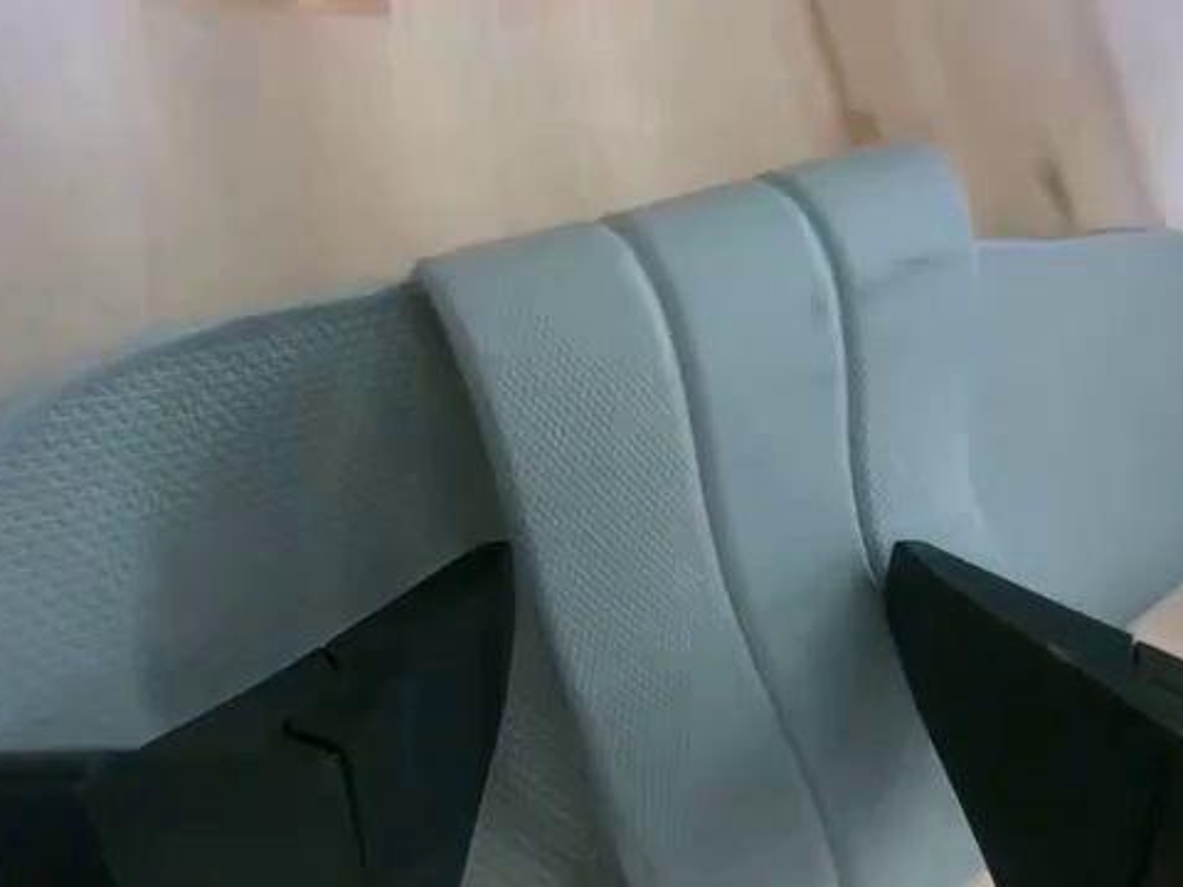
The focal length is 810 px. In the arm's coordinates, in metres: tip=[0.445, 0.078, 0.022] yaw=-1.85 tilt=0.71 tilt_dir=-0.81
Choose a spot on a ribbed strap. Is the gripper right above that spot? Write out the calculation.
Ribbed strap: pixel (678, 420)
Spot straight below the gripper: (727, 572)
Offset right in the picture ~ -0.013 m
Offset up in the picture ~ 0.017 m
Picture right, in the arm's axes = (cos(yaw), sin(yaw)) = (cos(-1.85), sin(-1.85)) = (-0.276, -0.961)
Picture up, in the arm's axes = (-sin(yaw), cos(yaw)) = (0.961, -0.276)
Move = offset right * picture right + offset up * picture up = -0.013 * (-0.276, -0.961) + 0.017 * (0.961, -0.276) = (0.020, 0.008) m
Target = tip + move = (0.445, 0.078) + (0.020, 0.008) = (0.465, 0.086) m
Distance to move = sqrt(0.020**2 + 0.008**2) = 0.022 m
Lined up (within 0.02 m)? 0.022 >= 0.02, so no
